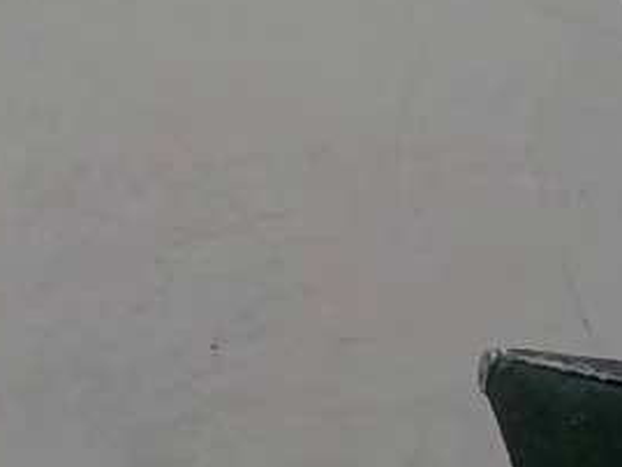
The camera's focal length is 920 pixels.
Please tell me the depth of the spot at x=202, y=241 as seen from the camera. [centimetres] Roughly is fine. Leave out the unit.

19

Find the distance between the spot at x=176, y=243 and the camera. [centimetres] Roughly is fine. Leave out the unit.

19

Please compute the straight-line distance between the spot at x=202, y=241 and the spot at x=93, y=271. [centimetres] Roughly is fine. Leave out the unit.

2

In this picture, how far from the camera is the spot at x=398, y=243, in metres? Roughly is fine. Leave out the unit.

0.19

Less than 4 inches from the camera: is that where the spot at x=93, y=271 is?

no

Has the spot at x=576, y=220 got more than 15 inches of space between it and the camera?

no

